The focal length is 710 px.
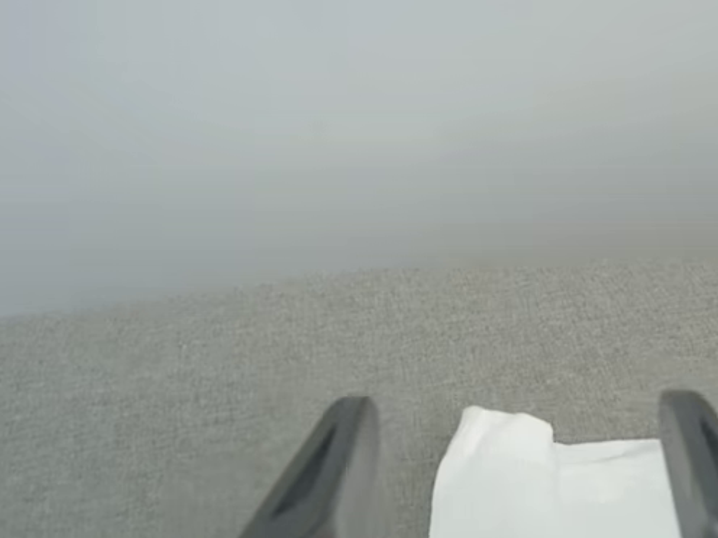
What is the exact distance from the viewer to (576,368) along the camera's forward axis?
0.312 m

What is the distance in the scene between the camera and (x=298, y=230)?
542 mm

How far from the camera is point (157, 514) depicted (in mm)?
296

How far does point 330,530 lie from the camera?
0.083 metres

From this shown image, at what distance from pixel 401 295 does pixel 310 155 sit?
0.544 feet

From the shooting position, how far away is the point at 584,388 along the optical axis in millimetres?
303

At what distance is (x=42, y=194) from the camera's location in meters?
0.520

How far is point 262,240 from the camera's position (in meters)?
0.549

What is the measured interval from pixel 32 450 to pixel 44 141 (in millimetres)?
228

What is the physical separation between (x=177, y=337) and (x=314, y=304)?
0.063 meters

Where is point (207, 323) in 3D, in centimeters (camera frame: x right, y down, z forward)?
(-6.8, 2.6, 36.2)

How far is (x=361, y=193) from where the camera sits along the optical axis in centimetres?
51.3

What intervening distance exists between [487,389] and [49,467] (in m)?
0.180

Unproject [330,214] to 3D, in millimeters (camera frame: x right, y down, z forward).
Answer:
(-17, -39, 531)

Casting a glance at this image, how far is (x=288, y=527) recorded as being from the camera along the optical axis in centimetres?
8.3

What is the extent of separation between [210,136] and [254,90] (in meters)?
0.048

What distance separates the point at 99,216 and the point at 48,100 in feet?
0.309

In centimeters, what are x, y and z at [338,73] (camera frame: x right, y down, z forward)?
(-1.0, -11.6, 44.0)
